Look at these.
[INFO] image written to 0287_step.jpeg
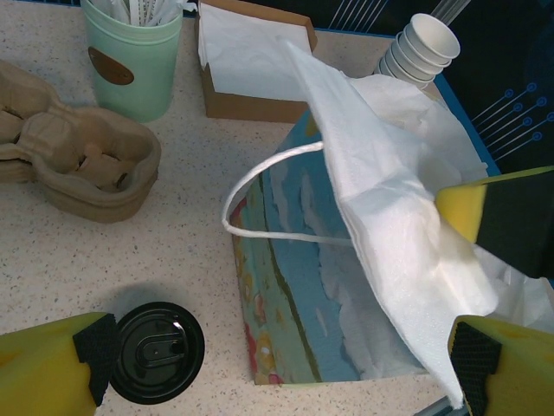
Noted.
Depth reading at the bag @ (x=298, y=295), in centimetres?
The camera is 25.5 cm from the bag @ (x=298, y=295).
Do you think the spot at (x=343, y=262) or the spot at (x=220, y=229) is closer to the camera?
Should be the spot at (x=343, y=262).
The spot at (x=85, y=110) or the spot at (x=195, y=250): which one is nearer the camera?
The spot at (x=85, y=110) is the nearer one.
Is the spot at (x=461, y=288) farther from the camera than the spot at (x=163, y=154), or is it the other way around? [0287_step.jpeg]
The spot at (x=163, y=154) is farther.
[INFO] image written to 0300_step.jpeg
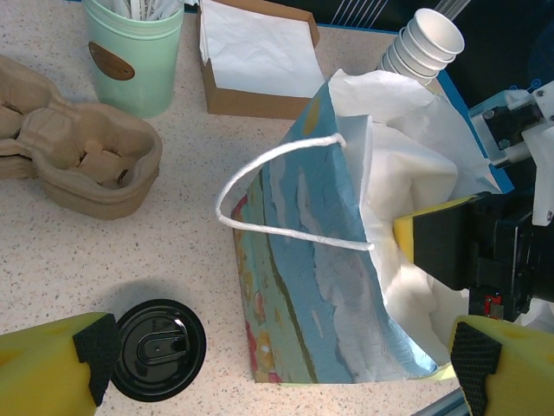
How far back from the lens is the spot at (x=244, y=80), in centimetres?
The spot at (x=244, y=80) sits about 50.1 cm away.
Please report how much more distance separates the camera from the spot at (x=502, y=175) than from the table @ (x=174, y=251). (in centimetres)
Something like 31.9 cm.
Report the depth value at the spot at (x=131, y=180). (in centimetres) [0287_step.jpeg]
It's 35.0 cm away.
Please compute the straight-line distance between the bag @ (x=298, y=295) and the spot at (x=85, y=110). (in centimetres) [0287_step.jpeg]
Somewhere around 29.6 cm.
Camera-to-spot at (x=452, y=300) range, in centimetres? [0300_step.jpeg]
Somewhere near 25.2 cm.
